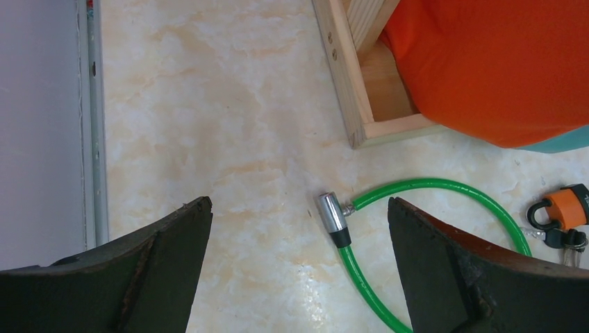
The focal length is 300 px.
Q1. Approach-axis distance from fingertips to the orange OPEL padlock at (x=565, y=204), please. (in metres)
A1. The orange OPEL padlock at (x=565, y=204): 0.104 metres.

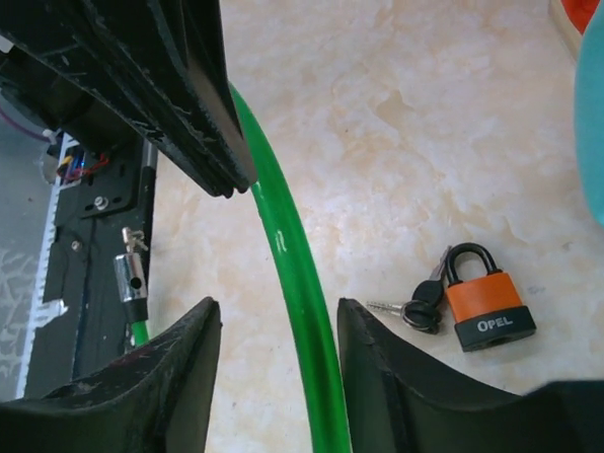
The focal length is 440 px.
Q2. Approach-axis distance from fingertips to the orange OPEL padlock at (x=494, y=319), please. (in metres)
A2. The orange OPEL padlock at (x=494, y=319): 0.059 metres.

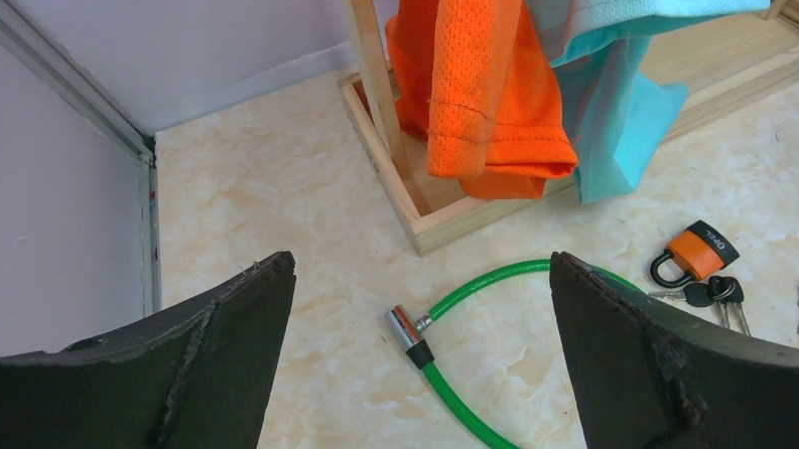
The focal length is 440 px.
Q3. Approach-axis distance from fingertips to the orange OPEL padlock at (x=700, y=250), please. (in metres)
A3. The orange OPEL padlock at (x=700, y=250): 0.142 metres.

